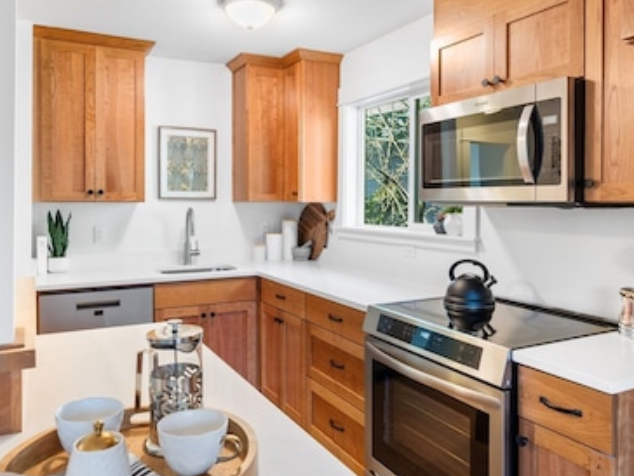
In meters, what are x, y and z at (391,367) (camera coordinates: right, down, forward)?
(0.29, 0.50, 2.21)

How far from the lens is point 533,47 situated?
6.42 feet

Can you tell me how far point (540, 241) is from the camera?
2348 millimetres

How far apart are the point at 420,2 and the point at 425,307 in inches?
61.0

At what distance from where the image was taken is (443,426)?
6.47ft

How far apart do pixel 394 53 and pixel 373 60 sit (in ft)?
0.69

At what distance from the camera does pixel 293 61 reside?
3.72 metres

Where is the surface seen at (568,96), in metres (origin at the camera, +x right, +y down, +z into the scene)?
(0.84, -0.48, 1.79)

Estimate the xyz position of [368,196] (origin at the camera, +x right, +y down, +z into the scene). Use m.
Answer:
(0.35, -0.30, 3.71)

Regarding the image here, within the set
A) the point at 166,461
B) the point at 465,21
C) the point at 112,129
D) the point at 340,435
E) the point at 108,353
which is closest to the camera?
the point at 166,461

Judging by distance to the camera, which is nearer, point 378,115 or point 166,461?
point 166,461

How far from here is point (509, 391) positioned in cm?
174

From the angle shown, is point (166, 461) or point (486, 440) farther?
point (486, 440)

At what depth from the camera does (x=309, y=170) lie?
368cm

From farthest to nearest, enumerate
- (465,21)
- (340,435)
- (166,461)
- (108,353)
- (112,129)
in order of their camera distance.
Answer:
(112,129) > (340,435) > (465,21) > (108,353) > (166,461)

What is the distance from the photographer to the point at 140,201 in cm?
355

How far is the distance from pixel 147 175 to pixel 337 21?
5.74ft

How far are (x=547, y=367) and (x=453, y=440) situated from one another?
475mm

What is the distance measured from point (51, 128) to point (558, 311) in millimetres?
2913

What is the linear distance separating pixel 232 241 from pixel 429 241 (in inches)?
68.3

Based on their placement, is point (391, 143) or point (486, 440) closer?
point (486, 440)

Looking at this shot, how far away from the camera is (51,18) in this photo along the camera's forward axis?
297 cm

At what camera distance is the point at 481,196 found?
2135mm
